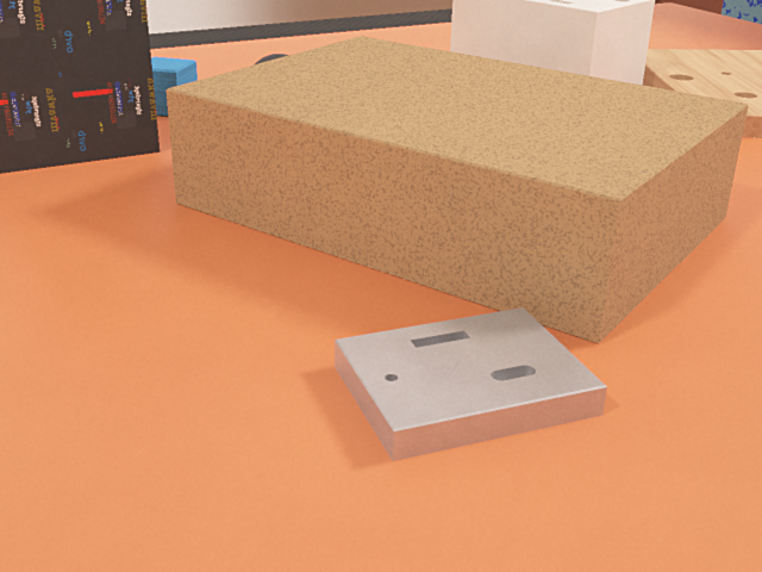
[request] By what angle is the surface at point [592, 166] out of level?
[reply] around 0 degrees
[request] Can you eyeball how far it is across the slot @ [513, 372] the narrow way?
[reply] around 0.6 cm
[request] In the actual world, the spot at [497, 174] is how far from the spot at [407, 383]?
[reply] around 8.8 cm
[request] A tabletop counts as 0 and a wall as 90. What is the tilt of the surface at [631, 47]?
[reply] around 90 degrees
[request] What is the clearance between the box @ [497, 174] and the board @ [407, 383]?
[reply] around 0.9 cm
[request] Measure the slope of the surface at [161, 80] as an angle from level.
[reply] around 90 degrees
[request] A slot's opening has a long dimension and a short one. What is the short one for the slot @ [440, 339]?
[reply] around 0.5 cm
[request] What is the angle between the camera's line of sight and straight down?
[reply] around 63 degrees
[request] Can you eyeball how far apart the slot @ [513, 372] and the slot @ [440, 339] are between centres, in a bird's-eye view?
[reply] around 3.0 cm
